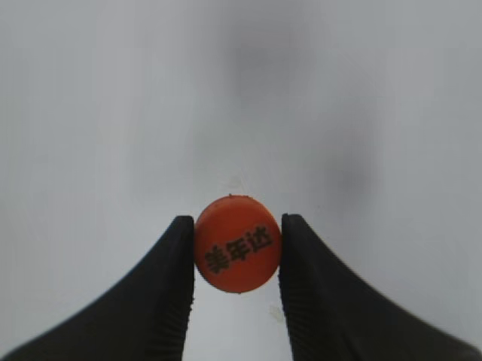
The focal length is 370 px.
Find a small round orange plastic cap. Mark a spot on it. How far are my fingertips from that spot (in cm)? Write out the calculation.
Where the fingertips would meet: pixel (239, 243), depth ~ 12.1 cm
Small round orange plastic cap: pixel (236, 233), depth ~ 11.2 cm
Ahead = object depth - fingertip depth = 11.2 - 12.1 = -0.9 cm
Right of the fingertips ~ -0.1 cm
Down from the fingertips ~ -0.5 cm
Total distance = sqrt(ahead**2 + right**2 + down**2) = sqrt((-0.9)**2 + (-0.1)**2 + (-0.5)**2) = 1.0 cm
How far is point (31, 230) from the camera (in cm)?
21.7
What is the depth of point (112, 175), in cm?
21.5
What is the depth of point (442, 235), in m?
0.21
